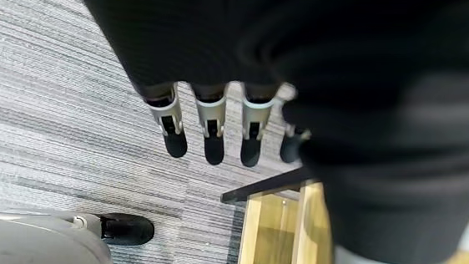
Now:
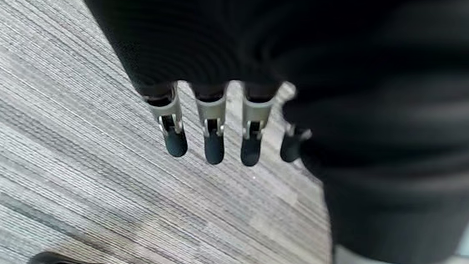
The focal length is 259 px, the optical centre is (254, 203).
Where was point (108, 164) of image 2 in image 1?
[89, 133]
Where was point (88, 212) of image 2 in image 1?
[88, 176]
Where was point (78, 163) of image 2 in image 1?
[66, 138]
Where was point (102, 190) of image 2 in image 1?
[92, 155]
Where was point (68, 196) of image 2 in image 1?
[68, 167]
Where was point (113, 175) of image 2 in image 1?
[97, 141]
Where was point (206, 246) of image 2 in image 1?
[194, 182]
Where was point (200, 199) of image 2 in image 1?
hidden
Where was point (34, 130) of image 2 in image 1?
[22, 121]
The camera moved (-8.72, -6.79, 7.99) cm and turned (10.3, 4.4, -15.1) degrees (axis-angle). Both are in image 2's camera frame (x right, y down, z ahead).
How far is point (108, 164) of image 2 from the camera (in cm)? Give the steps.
Same point in image 1: (89, 133)
Lens distortion: small
Corrected for the turn = (89, 133) rotated by (-10.3, -4.4, 15.1) degrees = (87, 136)
Shift in y = 136 - 164 = -28 px
Pixels from centre = 136 - 203 = -67 px
Depth = (focal length × move down - pixels from centre × move ahead) / shift = (259 × (-6.79) - (-67) × 7.99) / (-28) = (-1758.61 - (-535.33)) / (-28) = -1223.28 / (-28) = 43.7 cm
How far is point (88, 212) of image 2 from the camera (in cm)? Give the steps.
Same point in image 1: (88, 176)
Lens distortion: small
Corrected for the turn = (88, 176) rotated by (-10.3, -4.4, 15.1) degrees = (69, 175)
Shift in y = 175 - 212 = -37 px
Pixels from centre = 175 - 203 = -28 px
Depth = (focal length × move down - pixels from centre × move ahead) / shift = (259 × (-6.79) - (-28) × 7.99) / (-37) = (-1758.61 - (-223.72)) / (-37) = -1534.89 / (-37) = 41.5 cm
